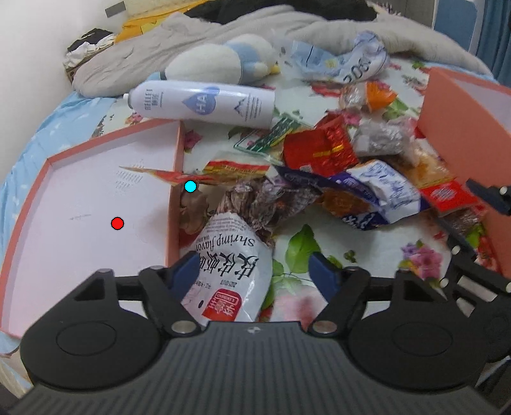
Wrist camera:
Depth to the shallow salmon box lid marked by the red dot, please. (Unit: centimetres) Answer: 26.2 centimetres
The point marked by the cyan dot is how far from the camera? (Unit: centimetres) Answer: 29.1 centimetres
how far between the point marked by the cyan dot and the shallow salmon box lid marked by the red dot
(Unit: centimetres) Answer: 10.7 centimetres
